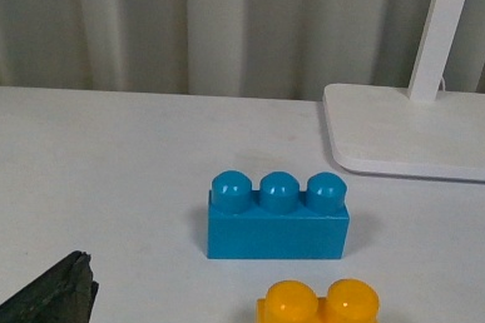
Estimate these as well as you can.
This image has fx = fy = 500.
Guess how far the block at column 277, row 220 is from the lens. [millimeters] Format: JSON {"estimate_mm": 328}
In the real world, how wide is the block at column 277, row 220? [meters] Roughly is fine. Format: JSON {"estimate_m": 0.06}
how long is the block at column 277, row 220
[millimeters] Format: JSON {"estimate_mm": 92}
